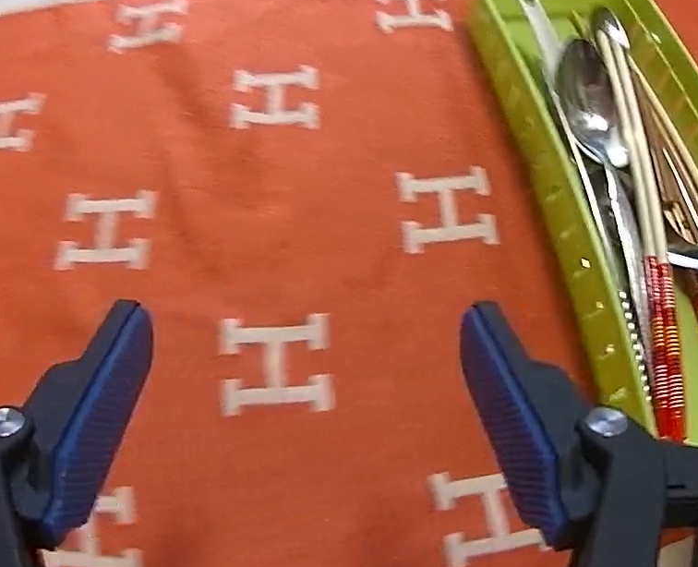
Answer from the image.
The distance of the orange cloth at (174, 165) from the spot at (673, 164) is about 11 inches.
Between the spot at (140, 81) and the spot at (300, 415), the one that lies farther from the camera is the spot at (140, 81).
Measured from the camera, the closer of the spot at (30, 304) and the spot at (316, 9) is the spot at (30, 304).
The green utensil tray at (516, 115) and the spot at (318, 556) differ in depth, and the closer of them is the spot at (318, 556).
